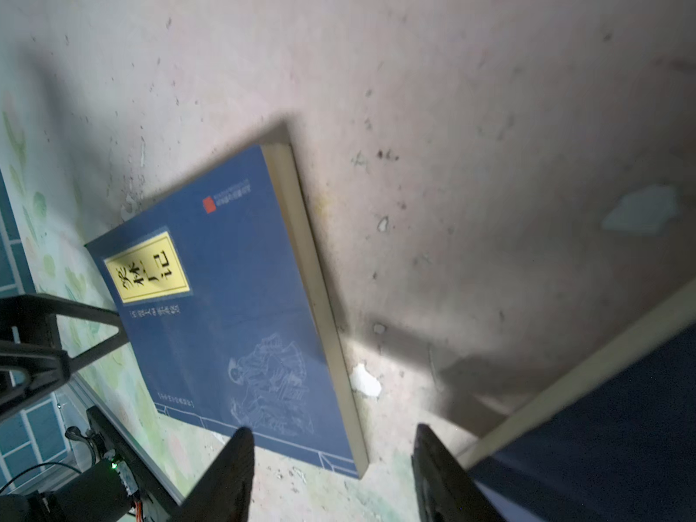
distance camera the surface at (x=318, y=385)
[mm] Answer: It's about 116 millimetres away.
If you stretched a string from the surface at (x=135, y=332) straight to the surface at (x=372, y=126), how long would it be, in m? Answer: Best guess: 0.203 metres.
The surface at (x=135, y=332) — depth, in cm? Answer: It's roughly 19.4 centimetres from the lens.
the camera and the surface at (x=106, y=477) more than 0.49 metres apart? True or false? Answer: False.
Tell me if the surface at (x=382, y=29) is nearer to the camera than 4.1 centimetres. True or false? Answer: False.
